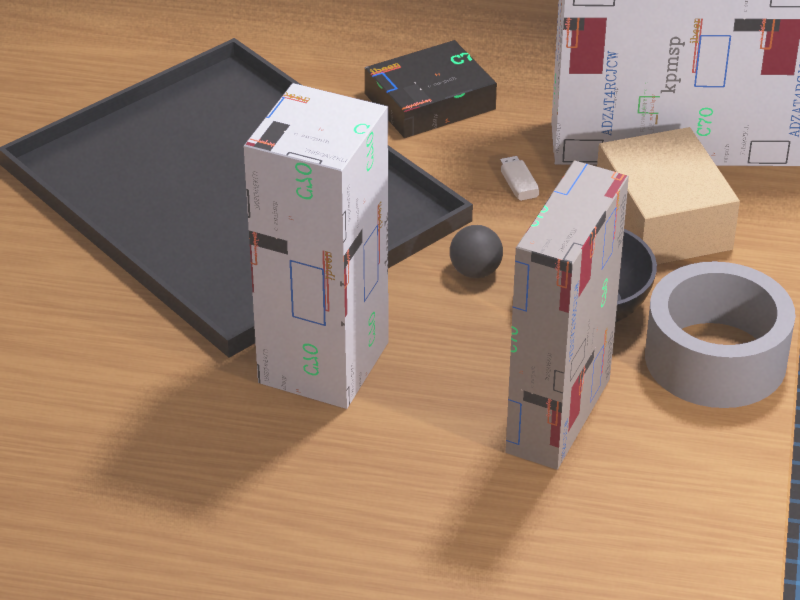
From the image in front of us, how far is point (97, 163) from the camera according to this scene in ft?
5.389

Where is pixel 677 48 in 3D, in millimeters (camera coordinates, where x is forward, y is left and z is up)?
(1572, -210, 191)

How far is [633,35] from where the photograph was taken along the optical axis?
5.134 ft

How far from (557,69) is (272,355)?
357 millimetres

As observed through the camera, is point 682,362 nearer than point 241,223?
Yes

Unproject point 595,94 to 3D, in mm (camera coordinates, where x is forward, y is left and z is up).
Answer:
(1601, -151, 159)

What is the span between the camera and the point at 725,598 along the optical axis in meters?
1.310

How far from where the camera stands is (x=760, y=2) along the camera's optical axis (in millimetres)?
1544

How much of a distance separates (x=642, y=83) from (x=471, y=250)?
0.665ft

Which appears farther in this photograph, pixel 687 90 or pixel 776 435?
pixel 687 90

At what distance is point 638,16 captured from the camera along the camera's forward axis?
155.4 centimetres

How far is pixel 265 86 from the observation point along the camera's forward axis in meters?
1.721

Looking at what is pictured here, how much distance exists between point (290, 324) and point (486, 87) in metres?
0.364

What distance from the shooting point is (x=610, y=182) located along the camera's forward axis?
133.4 cm

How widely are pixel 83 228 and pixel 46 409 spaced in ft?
0.619

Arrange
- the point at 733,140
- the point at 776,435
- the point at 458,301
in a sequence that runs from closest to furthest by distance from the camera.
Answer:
the point at 776,435 < the point at 458,301 < the point at 733,140

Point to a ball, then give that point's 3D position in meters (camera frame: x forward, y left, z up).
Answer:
(476, 251), at (1.515, -0.056, 0.035)

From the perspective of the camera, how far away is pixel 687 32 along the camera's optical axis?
1563mm
